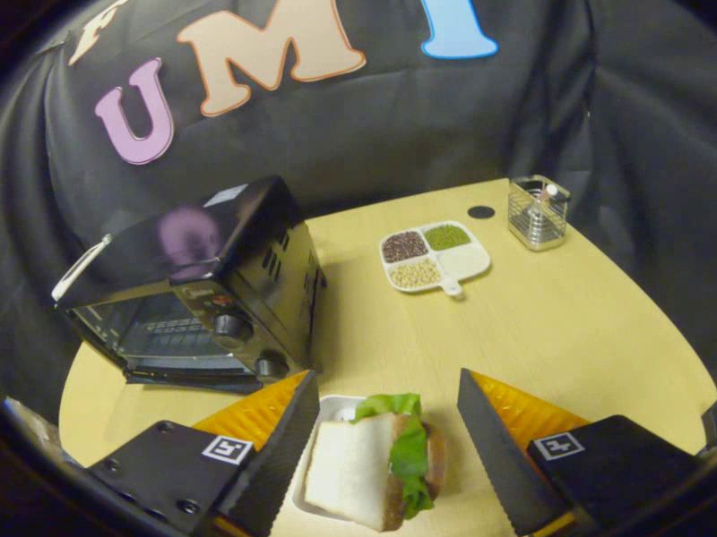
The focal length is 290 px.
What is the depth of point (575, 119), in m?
0.605
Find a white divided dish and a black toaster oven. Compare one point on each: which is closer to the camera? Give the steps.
White divided dish: at (441, 268), depth ~ 42.4 cm
Black toaster oven: at (190, 296), depth ~ 18.4 cm
Depths: 18.4 < 42.4
Answer: black toaster oven
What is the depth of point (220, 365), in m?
0.288
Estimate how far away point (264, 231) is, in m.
0.276
